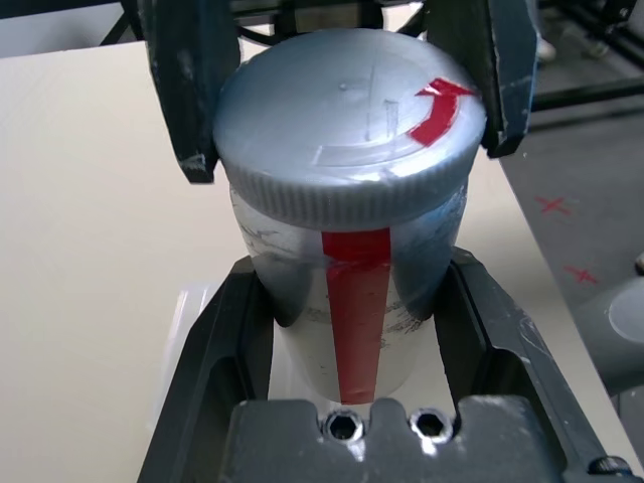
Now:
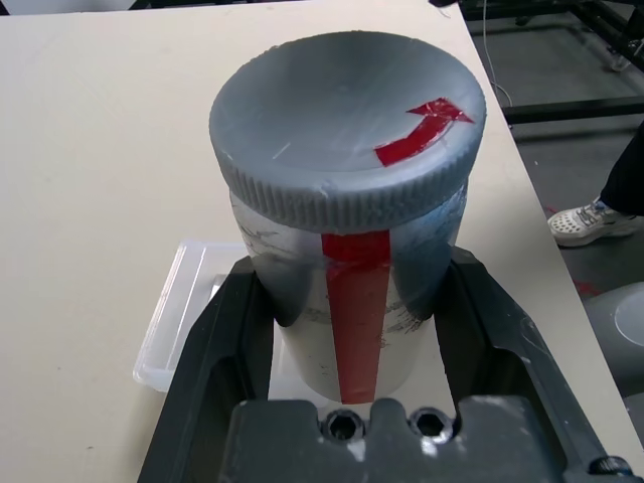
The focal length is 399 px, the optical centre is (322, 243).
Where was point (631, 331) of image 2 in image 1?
[626, 328]
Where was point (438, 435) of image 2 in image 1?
on the gripper
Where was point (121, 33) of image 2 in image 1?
[103, 70]
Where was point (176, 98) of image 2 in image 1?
[162, 133]
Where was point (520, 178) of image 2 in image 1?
[503, 191]
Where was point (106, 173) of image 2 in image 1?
[98, 217]
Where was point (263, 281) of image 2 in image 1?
on the gripper
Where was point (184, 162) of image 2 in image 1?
[174, 200]
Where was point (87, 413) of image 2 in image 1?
[97, 466]
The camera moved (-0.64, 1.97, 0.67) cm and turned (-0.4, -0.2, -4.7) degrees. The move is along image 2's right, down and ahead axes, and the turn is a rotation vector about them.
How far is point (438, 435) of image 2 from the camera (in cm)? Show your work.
Match in image 1: it moves with the camera, so can't triangulate
Depth by eye ~ 6.0 cm
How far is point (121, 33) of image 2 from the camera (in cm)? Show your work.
Match in image 1: (103, 70)
Lens distortion: small
Without the rotation = (103, 70) rotated by (0.4, 0.2, 4.7) degrees = (119, 50)
Shift in y = 50 - 33 = 17 px
Pixels from centre = 50 - 243 = -193 px
Depth = (focal length * move down - pixels from centre * move ahead) / shift = (399 * 1.97 - (-193) * 0.67) / 17 = (786.03 - (-129.31)) / 17 = 915.34 / 17 = 53.8 cm
